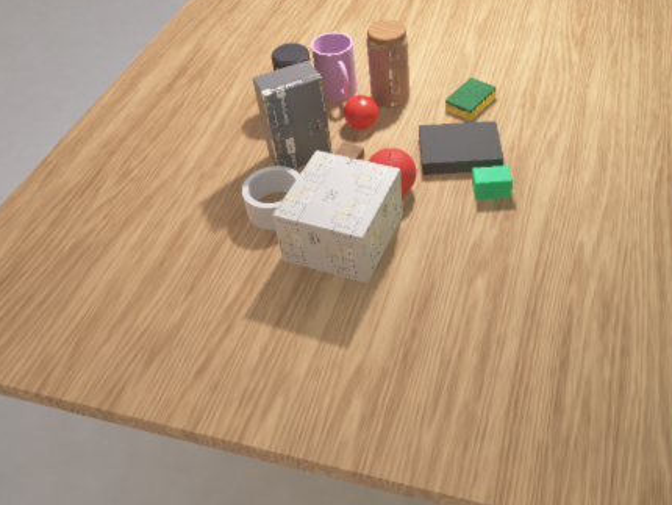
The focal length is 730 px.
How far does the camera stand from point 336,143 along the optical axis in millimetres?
1280

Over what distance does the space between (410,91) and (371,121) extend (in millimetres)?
143

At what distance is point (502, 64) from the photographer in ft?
4.56

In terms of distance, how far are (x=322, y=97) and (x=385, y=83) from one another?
172mm

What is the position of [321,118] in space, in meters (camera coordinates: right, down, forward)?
(-0.024, -0.219, 1.192)

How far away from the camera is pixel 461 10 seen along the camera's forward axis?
60.56 inches

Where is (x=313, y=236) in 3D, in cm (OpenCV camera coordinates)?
(-3.1, -2.2, 103.3)

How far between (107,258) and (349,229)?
0.40 metres

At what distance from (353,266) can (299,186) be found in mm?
142

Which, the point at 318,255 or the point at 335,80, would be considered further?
the point at 335,80

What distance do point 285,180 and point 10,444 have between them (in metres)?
0.94

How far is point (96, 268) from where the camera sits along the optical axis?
1138 millimetres

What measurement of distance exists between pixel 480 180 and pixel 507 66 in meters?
0.37

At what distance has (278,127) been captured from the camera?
1.17 metres

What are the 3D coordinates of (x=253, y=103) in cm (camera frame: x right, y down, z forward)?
(-15.4, -27.9, 138.0)

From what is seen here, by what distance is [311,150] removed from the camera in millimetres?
1231

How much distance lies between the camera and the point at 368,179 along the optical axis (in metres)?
1.07

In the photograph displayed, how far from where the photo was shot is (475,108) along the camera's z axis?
127.9 centimetres

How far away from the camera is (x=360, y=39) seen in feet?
4.91
